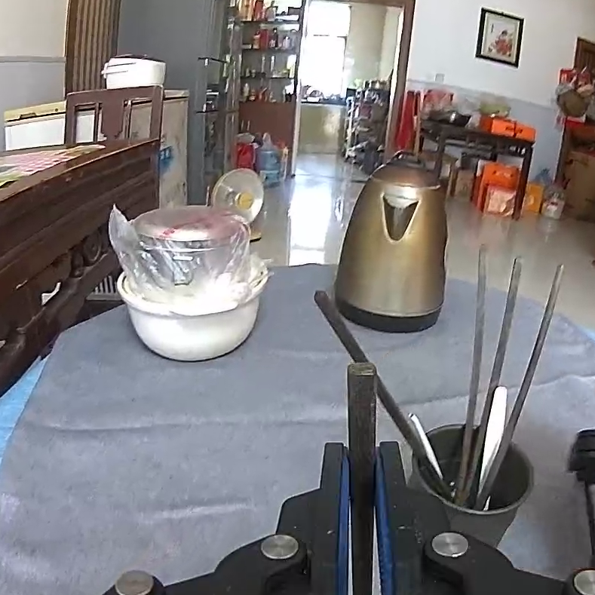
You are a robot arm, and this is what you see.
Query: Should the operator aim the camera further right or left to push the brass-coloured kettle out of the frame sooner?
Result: left
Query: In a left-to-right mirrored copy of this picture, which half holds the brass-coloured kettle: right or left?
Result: left
